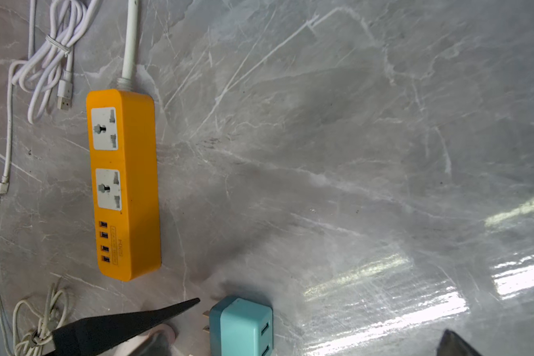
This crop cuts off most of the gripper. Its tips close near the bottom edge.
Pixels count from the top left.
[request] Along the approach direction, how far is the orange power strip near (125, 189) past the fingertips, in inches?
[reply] 5.8
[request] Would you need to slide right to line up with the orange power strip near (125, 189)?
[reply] no
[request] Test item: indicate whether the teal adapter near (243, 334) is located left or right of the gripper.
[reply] left
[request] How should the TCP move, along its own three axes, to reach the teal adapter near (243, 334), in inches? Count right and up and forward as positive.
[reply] (-1.8, -3.8, 3.0)
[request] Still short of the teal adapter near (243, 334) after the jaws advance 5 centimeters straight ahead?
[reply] yes
